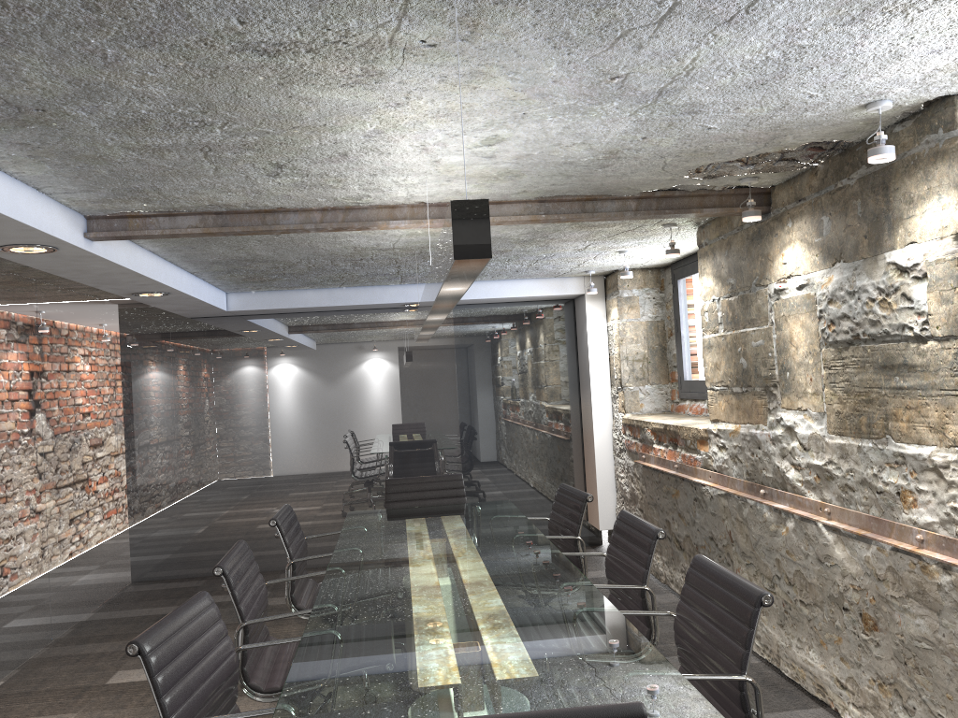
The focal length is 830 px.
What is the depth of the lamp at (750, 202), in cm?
337.7
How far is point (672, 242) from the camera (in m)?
4.303
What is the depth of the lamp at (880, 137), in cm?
247.3
